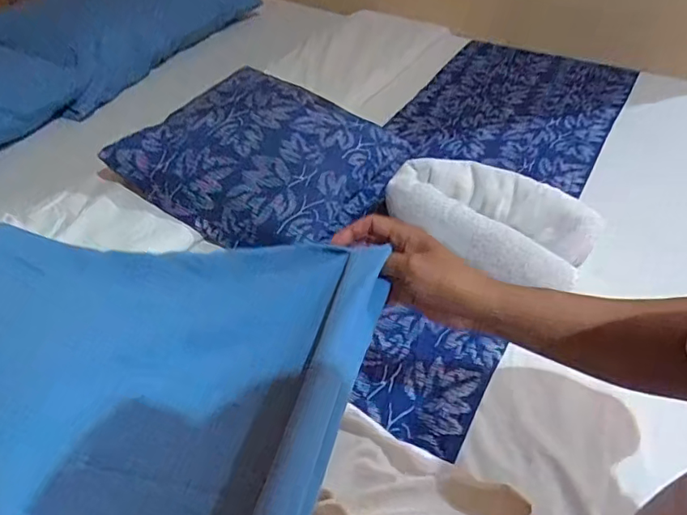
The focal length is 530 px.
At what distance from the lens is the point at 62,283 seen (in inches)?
21.08

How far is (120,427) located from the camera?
384 mm

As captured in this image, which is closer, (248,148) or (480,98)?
(248,148)

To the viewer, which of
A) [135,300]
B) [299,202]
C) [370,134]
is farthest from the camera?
[370,134]

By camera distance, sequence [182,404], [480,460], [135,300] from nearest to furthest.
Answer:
[182,404]
[135,300]
[480,460]

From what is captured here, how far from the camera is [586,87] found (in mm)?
1135

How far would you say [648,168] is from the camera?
125.0cm

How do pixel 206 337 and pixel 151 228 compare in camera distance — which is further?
pixel 151 228

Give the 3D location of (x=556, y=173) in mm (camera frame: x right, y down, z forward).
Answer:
(373, -147, 921)

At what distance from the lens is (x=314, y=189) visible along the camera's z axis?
767mm

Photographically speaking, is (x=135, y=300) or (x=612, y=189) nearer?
(x=135, y=300)

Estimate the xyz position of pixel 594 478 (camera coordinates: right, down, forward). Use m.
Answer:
(0.260, 0.229, 0.545)

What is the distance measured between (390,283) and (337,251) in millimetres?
55

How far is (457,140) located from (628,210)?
54.9 cm

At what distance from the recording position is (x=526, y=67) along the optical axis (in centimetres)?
121.1

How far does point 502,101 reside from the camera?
1085mm

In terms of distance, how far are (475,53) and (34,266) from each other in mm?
1118

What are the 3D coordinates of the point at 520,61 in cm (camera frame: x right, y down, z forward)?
(41.8, -46.4, 124.1)

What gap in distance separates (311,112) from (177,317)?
0.53 m

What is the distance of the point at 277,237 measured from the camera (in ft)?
2.45

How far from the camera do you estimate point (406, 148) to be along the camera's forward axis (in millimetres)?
944

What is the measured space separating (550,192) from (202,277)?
1.759ft

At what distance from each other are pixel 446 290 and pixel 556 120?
77.6 cm
